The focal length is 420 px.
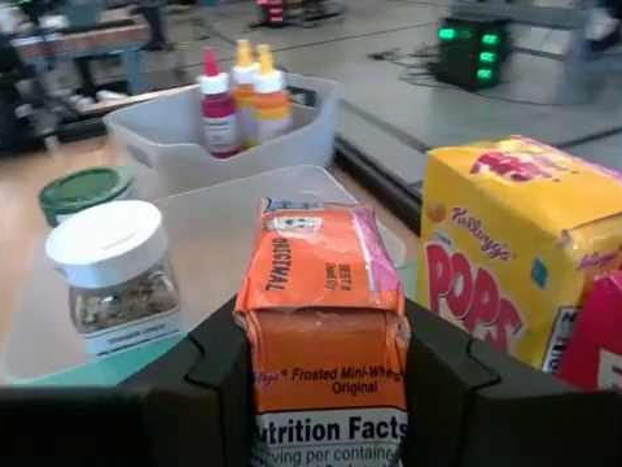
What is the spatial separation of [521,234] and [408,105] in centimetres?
320.6

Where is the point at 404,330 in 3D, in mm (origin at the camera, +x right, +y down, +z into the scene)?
(17, 18, 79)

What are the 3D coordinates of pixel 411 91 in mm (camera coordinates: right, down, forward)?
(792, -1129, 3389)

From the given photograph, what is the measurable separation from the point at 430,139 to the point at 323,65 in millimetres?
2108

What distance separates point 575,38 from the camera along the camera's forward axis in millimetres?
2807

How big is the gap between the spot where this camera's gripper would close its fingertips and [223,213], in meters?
0.256

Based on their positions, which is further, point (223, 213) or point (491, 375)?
point (223, 213)

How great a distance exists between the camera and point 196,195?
1.087 feet

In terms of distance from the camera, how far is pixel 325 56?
4567mm

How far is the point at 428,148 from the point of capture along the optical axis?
2.484 meters

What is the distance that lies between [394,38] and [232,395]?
17.352 feet

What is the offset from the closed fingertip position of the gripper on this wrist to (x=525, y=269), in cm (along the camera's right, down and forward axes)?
(5.6, -0.8, 1.0)

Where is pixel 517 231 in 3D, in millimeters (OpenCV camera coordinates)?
(57, -1, 120)

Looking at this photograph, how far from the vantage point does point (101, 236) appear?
0.503ft

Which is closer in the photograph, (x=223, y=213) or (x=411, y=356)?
(x=411, y=356)

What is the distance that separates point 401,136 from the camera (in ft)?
8.710

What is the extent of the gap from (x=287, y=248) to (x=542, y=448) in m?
0.059

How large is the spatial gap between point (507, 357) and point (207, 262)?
271mm

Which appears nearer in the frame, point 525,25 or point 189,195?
point 189,195

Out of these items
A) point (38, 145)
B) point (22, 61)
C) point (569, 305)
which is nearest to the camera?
point (569, 305)

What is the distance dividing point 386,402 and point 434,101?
3.360 m

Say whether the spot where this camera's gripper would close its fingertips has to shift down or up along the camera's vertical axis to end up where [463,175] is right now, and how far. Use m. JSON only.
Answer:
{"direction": "up", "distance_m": 0.037}

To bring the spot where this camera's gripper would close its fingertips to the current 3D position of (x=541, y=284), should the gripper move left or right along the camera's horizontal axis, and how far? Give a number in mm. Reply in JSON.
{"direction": "right", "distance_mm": 58}

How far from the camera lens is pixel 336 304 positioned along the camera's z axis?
0.078 m

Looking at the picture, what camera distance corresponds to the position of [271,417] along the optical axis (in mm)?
75

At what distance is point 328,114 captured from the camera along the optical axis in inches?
15.60

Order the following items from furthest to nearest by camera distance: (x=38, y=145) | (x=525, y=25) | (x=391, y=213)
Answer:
(x=525, y=25)
(x=38, y=145)
(x=391, y=213)
